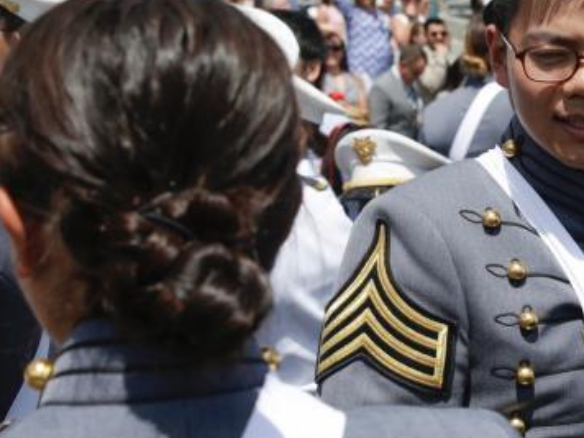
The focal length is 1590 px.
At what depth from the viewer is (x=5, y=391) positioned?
2.86 meters

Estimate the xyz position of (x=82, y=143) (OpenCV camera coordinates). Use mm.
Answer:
(-193, -69, 1488)

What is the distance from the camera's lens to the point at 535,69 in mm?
2865

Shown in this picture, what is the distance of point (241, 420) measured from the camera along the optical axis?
1.54 m

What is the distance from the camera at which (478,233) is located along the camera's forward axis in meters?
2.76

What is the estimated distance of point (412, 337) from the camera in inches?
105

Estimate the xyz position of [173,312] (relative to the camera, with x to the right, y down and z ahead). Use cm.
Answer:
(-11, 9, 149)

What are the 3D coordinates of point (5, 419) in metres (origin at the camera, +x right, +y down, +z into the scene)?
(-0.51, 0.36, 2.86)

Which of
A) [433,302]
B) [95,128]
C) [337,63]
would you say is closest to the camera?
[95,128]

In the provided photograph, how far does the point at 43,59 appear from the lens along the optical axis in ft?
5.06

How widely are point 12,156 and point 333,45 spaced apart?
433 inches

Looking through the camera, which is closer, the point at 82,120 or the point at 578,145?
the point at 82,120

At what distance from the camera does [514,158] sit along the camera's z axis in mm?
2918

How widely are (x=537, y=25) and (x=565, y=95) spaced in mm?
147

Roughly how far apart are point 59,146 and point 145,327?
19 centimetres

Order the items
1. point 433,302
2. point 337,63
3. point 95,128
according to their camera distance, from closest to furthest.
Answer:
1. point 95,128
2. point 433,302
3. point 337,63

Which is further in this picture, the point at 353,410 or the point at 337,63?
the point at 337,63

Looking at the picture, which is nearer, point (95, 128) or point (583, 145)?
point (95, 128)

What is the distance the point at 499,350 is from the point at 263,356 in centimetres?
113

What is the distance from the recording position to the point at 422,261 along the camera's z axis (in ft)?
8.93

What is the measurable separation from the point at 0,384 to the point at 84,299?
1.30 metres

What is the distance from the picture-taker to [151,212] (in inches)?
58.4

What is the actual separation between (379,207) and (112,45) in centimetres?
134
